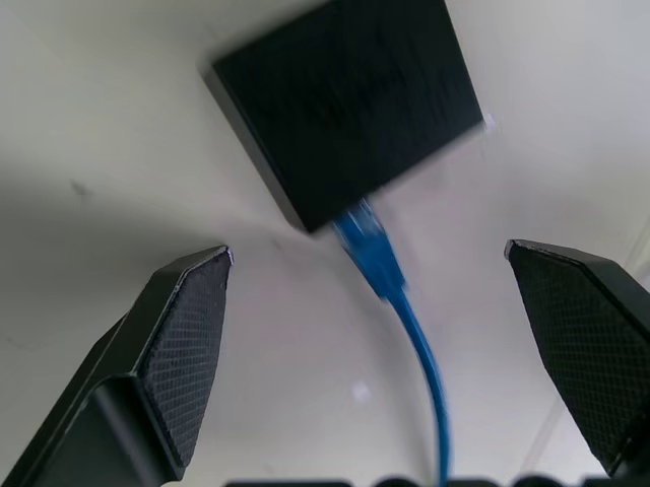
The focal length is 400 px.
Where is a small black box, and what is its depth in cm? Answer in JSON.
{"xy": [345, 102], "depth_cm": 8.7}
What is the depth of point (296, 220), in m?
0.091
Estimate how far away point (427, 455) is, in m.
0.136
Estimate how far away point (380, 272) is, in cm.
10.3
